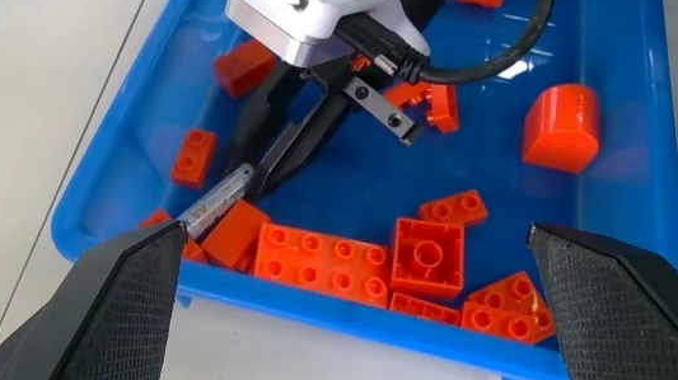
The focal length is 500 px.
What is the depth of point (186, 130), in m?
0.251
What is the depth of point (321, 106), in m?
0.226
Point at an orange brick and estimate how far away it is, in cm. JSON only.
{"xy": [230, 245], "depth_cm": 21.7}
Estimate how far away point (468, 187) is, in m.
0.245
